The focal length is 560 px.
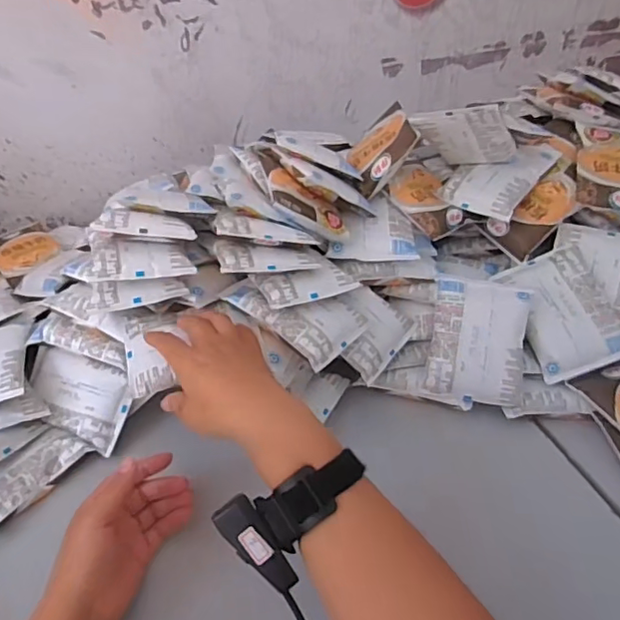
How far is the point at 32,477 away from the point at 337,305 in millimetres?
339

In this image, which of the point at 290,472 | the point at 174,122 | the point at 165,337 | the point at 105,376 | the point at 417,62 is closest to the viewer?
the point at 290,472

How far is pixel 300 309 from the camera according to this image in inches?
21.65

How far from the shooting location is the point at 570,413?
0.588 metres

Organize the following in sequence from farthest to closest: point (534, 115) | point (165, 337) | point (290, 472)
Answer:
point (534, 115), point (165, 337), point (290, 472)

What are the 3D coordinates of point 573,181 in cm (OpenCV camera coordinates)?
(29.3, -14.6, 63.8)

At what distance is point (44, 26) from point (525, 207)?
0.677 m

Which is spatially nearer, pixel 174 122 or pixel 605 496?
pixel 605 496

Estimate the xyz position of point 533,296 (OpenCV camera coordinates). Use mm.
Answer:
(231, -16, 596)

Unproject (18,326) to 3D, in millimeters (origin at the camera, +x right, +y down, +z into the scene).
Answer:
(-323, 17, 595)

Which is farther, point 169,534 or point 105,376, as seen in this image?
point 105,376

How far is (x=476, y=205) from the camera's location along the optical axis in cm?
63.9

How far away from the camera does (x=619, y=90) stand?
679mm

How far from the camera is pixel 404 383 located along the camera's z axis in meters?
0.607

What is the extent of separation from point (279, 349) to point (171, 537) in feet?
0.638

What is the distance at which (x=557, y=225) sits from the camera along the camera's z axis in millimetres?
640

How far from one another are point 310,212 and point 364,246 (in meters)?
0.075

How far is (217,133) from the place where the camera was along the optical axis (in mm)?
927

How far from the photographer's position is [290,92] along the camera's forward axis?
91.8 centimetres

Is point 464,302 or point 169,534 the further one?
point 464,302

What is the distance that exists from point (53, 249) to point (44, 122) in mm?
204

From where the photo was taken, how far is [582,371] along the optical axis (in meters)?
0.585

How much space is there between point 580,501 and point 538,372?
127mm
